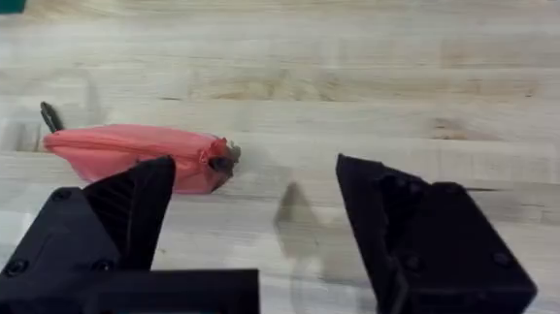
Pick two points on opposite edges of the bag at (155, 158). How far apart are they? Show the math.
True span ≈ 24.0 cm
Endpoints: (43, 137), (231, 173)
Span in pixels = √((231 − 43)² + (173 − 137)²) = 191 px
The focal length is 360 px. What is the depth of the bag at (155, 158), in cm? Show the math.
Depth = focal length × true span / span in pixels = 360 × 24.0 / 191 = 45.2 cm
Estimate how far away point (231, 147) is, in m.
0.482
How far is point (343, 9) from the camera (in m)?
0.490
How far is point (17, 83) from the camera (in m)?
0.584
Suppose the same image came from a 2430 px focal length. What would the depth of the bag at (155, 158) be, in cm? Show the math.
Depth = focal length × true span / span in pixels = 2430 × 24.0 / 191 = 305.3 cm
